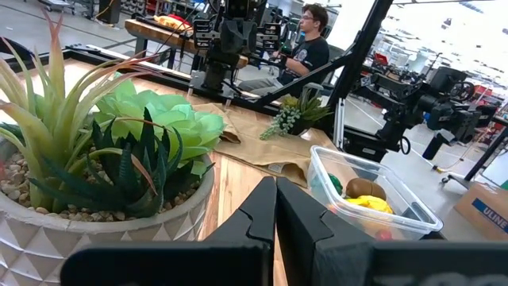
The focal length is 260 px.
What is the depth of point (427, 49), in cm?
428.2
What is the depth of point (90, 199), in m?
0.124
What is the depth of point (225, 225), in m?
0.065
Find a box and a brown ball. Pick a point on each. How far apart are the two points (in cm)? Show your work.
Box: pixel (482, 206), depth ≈ 261.9 cm
Brown ball: pixel (360, 187), depth ≈ 43.9 cm
Difference in the image plane ≈ 222.2 cm
Depth difference = 261.9 - 43.9 = 218.0 cm
Distance = sqrt(difference in the image plane^2 + depth difference^2) = sqrt(222.2^2 + 218.0^2) = 311.3 cm
